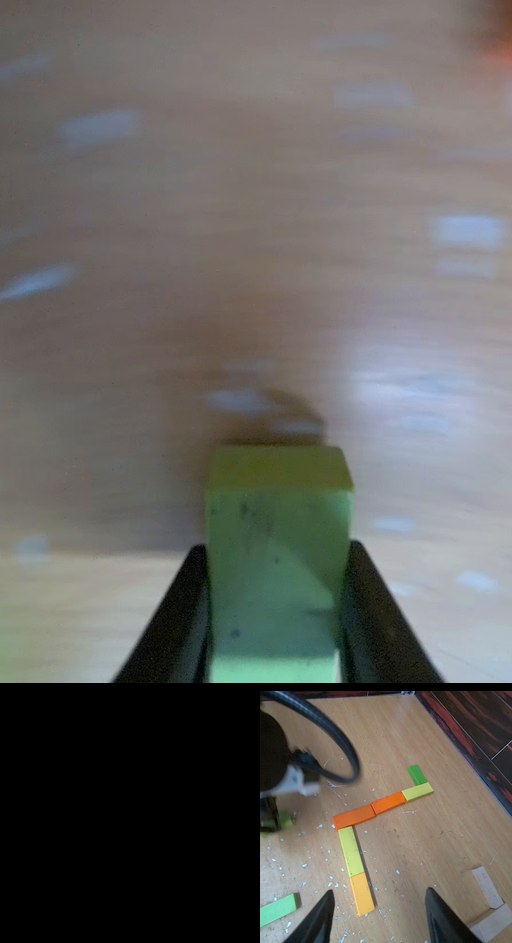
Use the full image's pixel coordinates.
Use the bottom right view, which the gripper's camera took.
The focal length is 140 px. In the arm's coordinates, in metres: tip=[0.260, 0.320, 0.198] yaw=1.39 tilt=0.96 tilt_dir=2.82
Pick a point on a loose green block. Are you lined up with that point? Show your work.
Loose green block: pixel (268, 913)
Spot straight below the gripper: (356, 895)
Offset right in the image ~ -0.133 m
Offset up in the image ~ -0.024 m
Image right, in the arm's axes = (cos(yaw), sin(yaw)) = (cos(1.39), sin(1.39)) = (0.180, 0.984)
Image up, in the arm's axes = (-sin(yaw), cos(yaw)) = (-0.984, 0.180)
Move = offset right * image right + offset up * image up = -0.133 * (0.180, 0.984) + (-0.024) * (-0.984, 0.180) = (0.000, -0.135) m
Target = tip + move = (0.260, 0.320) + (0.000, -0.135) = (0.260, 0.185) m
Distance to move = sqrt(0.000**2 + (-0.135)**2) = 0.135 m
Lined up (within 0.02 m)? 0.135 >= 0.02, so no
